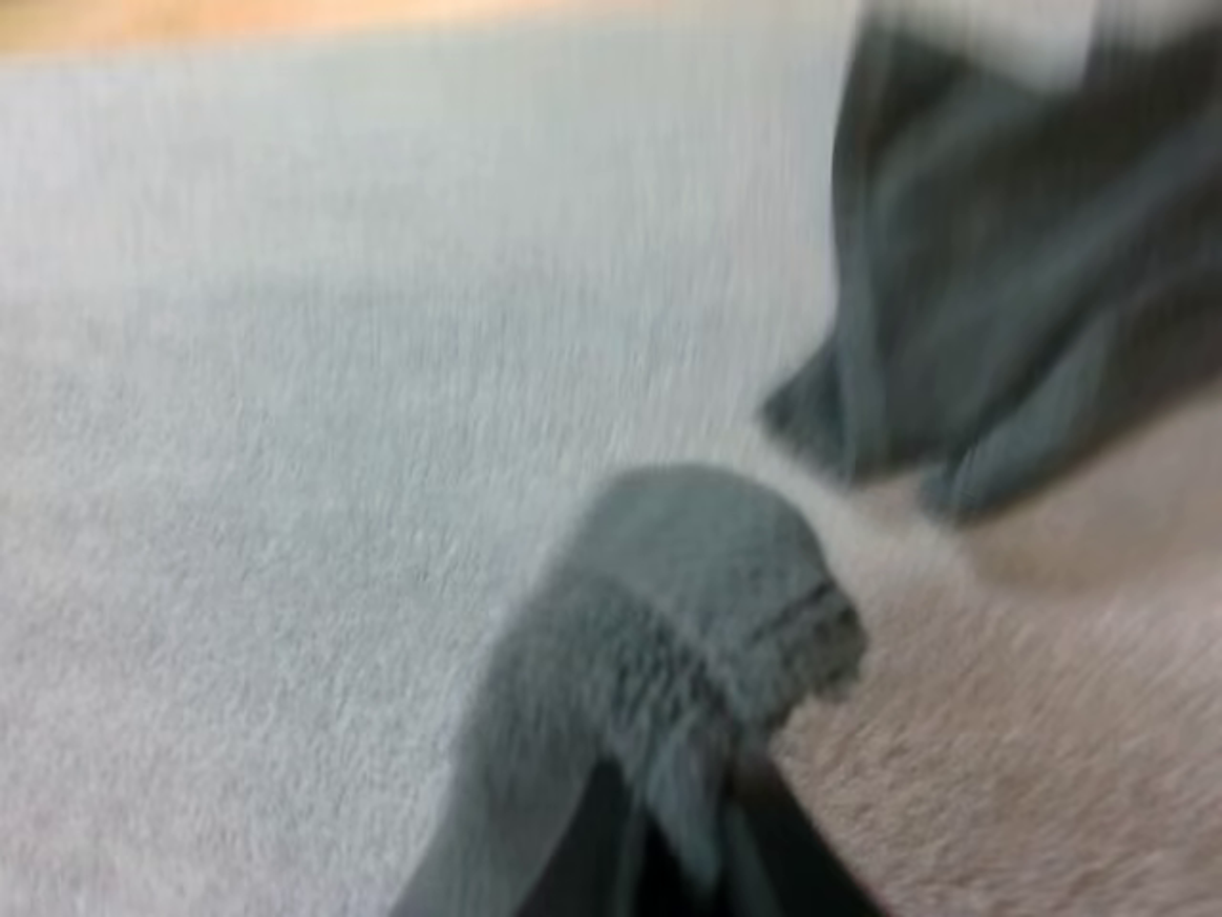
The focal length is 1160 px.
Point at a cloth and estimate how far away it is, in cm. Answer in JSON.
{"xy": [1028, 237], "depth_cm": 36.9}
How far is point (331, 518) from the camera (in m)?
0.43
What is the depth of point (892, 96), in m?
0.41
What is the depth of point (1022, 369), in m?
0.36
